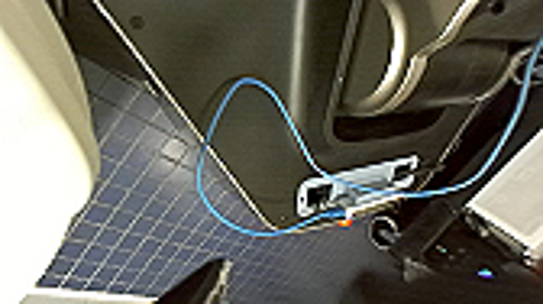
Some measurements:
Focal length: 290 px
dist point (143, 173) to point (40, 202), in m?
Approximately 0.513 meters.
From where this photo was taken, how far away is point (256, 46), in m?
Estimated at 0.267 meters.
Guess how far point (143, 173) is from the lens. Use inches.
Maybe 24.1 inches.
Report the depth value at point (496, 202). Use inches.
It's 36.8 inches away.
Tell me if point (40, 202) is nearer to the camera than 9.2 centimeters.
No
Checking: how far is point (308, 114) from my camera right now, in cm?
Looks like 31.4 centimeters.
